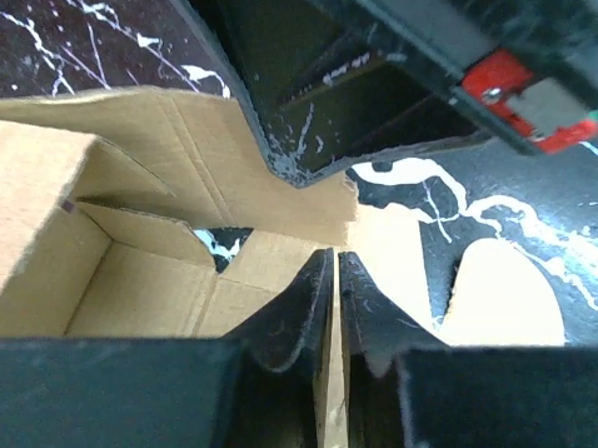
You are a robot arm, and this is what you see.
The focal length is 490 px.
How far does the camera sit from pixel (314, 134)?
11.8 centimeters
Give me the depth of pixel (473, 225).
19.8 centimeters
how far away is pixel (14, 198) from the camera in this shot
11.2 centimeters
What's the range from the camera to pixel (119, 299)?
20.3 centimeters
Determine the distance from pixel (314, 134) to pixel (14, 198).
6.9 centimeters
